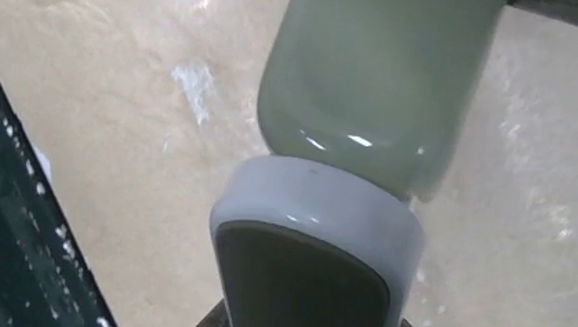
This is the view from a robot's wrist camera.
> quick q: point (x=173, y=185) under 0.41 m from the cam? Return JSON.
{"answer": true}
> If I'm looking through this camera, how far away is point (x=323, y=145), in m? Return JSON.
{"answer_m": 0.078}
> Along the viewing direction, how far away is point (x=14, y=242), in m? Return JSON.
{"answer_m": 0.236}
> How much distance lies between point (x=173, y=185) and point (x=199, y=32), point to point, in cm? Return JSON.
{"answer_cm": 5.4}
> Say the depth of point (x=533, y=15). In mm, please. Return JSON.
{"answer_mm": 181}
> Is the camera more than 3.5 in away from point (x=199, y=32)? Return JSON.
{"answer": true}
